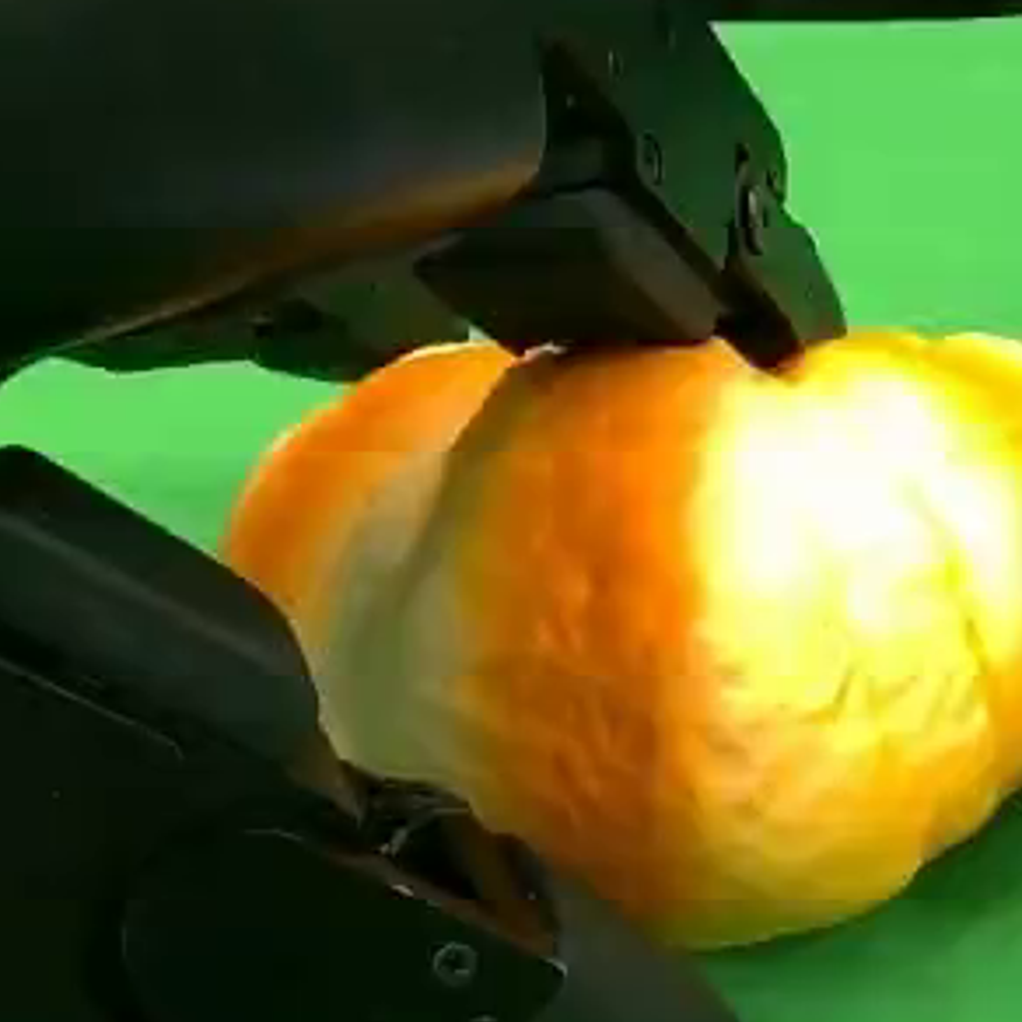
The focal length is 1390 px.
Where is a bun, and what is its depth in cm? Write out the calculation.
Position in the image: (729, 617)
Edge pixels: (694, 349), (710, 947)
Apparent span = √((710 − 694)² + (947 − 349)²) = 598 px
True span ≈ 5.2 cm
Distance = focal length × true span ÷ apparent span = 1390 × 5.2 ÷ 598 = 12.1 cm
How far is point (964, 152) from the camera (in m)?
0.315
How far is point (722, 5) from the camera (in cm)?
80.1
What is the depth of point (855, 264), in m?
0.269
